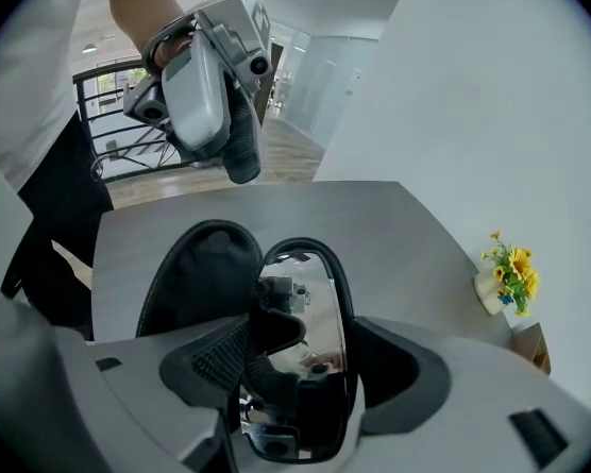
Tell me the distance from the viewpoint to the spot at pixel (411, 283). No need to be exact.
About 222 millimeters.
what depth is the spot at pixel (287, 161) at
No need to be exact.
That's 2046 millimeters.
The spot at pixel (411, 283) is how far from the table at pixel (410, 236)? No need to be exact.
They're about 136 millimeters apart.
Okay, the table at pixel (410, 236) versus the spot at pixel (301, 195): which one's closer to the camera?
It's the spot at pixel (301, 195).
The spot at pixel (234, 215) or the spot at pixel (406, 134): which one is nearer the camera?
The spot at pixel (234, 215), I think.
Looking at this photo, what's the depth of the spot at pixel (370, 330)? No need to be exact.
The camera is 64 millimeters from the spot at pixel (370, 330).
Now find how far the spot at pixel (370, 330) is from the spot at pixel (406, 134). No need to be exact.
The distance is about 690 millimeters.
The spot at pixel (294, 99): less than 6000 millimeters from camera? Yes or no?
Yes.
